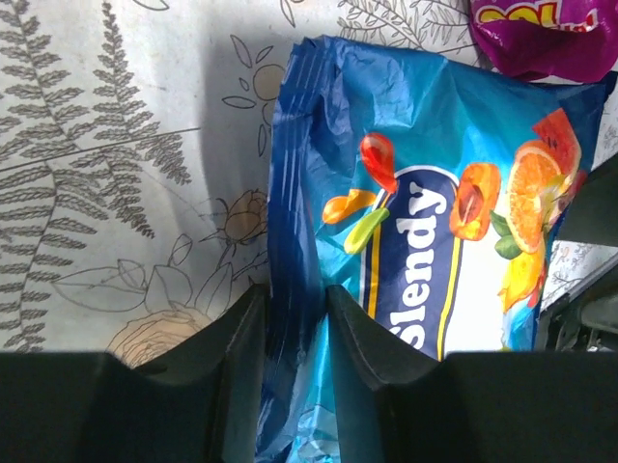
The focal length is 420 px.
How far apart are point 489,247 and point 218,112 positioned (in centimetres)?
10.9

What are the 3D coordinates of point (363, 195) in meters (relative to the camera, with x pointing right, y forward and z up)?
(0.017, 0.132, 0.011)

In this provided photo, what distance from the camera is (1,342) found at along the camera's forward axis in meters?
0.106

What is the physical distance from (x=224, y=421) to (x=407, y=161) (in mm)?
100

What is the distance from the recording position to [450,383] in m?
0.037

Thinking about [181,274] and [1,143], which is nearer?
[1,143]

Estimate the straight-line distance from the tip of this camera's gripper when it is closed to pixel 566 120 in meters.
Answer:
0.130

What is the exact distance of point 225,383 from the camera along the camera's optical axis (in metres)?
0.067

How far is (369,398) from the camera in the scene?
0.190 ft

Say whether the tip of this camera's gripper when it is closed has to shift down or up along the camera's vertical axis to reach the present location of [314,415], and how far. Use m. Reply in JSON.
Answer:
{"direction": "down", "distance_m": 0.045}

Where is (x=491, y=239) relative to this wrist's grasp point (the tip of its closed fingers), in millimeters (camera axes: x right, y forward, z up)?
(73, 8, 17)

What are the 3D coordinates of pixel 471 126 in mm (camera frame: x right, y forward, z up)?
(57, 145, 36)

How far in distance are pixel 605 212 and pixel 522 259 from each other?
119 millimetres

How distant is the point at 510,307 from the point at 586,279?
0.260 meters

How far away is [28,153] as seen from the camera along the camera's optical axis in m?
0.098

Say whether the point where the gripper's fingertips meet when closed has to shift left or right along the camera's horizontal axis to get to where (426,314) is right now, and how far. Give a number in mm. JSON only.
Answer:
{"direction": "right", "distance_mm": 47}

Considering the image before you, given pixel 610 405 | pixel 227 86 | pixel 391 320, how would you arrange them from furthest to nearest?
pixel 391 320
pixel 227 86
pixel 610 405

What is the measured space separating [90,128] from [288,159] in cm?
5.2

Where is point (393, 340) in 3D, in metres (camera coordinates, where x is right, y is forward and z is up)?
(0.019, 0.091, -0.024)

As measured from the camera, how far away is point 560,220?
183 millimetres

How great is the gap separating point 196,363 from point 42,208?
0.061 metres

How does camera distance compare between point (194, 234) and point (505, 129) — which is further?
point (505, 129)

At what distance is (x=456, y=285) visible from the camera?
0.155 meters

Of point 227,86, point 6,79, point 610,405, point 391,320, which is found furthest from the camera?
point 391,320

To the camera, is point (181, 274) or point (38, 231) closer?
point (38, 231)

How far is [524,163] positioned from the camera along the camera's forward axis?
158mm

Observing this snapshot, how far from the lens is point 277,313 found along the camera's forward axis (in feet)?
0.418
